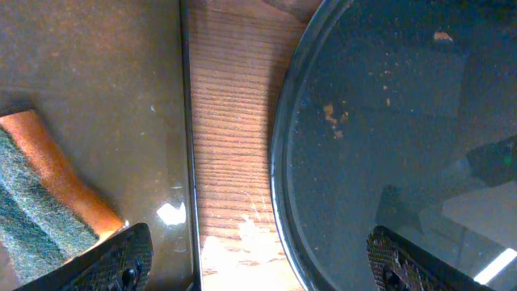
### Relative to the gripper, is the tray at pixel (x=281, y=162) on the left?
no

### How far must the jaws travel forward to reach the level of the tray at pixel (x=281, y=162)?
approx. 8.5 cm

